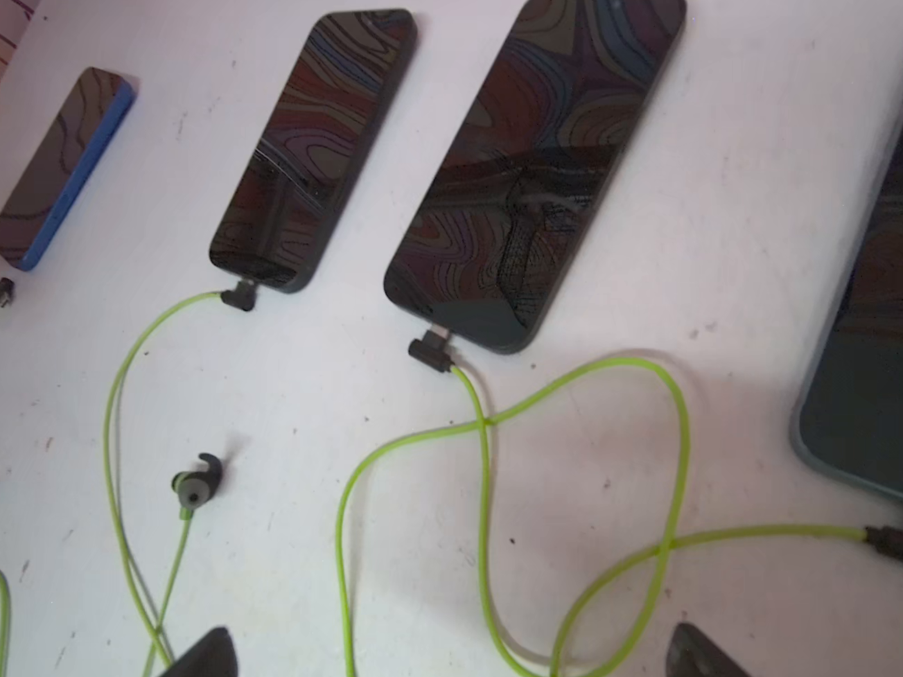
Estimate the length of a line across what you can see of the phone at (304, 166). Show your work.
Physical span ≈ 15.2 cm
Endpoints: (251, 280), (377, 10)
Apparent span = √((377 − 251)² + (280 − 10)²) = 298 px
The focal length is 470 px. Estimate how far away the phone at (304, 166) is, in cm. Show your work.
Distance = focal length × physical span ÷ apparent span = 470 × 15.2 ÷ 298 = 24.0 cm
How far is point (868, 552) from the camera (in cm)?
12.5
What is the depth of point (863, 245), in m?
0.14
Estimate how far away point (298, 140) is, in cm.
24.8
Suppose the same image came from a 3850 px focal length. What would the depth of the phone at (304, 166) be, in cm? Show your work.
Distance = focal length × physical span ÷ apparent span = 3850 × 15.2 ÷ 298 = 196.4 cm
